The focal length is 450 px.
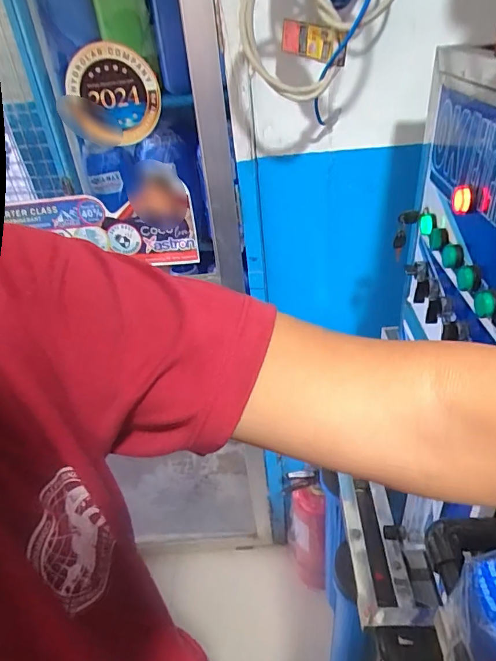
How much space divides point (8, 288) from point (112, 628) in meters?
0.21

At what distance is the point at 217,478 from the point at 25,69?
1604mm

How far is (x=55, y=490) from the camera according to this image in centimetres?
25.2

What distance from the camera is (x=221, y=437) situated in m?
0.23

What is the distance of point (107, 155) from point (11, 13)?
0.47 meters

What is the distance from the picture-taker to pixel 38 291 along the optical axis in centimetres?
21.8

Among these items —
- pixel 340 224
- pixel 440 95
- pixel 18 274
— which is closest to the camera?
pixel 18 274

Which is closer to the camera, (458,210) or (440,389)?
(440,389)

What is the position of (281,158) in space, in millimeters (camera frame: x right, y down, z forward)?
(59, -302, 789)

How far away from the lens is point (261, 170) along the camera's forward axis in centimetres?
80.1

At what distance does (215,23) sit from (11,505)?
0.69 meters

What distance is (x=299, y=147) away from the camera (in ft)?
2.55

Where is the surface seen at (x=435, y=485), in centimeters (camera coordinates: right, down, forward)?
(8.6, 7.2, 20.8)

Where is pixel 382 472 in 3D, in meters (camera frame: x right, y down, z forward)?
(0.063, 0.066, 0.209)

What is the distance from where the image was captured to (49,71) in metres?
1.45

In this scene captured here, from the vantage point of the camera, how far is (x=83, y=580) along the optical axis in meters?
0.26

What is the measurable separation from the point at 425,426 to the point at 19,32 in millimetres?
1733

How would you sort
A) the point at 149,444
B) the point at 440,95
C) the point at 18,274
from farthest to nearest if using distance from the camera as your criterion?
1. the point at 440,95
2. the point at 149,444
3. the point at 18,274

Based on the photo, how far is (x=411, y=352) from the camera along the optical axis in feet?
0.70

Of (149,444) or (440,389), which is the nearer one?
(440,389)

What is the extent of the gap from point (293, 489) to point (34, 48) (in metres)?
1.55

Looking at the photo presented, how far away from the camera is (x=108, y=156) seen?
1.59 metres

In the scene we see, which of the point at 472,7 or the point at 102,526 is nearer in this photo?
the point at 102,526
